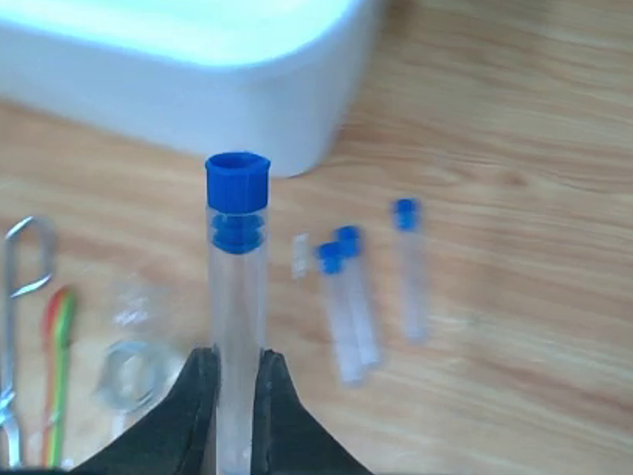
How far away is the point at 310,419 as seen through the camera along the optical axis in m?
0.097

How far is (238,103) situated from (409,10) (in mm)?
186

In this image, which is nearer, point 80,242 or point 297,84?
point 297,84

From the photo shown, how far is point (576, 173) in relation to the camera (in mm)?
369

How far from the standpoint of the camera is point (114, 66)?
0.857 feet

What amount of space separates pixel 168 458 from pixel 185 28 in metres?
0.162

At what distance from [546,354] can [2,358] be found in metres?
0.325

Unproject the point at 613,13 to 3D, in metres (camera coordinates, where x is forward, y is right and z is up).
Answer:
(0.393, 0.180, 0.135)

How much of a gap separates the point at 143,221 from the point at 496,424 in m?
0.241

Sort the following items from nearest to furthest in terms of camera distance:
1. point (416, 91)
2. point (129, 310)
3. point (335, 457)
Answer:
point (335, 457) → point (129, 310) → point (416, 91)

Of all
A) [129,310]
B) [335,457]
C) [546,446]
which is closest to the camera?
[335,457]

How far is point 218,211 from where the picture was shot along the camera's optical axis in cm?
12.0

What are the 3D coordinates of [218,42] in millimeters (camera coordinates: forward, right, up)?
(202, -33, 64)

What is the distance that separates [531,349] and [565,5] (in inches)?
8.43

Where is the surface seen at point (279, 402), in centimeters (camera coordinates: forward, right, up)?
(10.4, -0.7, -2.9)

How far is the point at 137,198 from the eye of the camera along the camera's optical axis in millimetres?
381

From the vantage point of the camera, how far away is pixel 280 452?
3.25 inches

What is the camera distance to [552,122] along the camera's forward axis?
378mm

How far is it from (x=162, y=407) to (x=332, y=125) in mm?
277

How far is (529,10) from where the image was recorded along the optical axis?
397 mm

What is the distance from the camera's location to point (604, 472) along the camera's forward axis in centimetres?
32.6

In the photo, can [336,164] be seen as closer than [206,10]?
Yes

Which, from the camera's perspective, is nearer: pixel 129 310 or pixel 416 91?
pixel 129 310
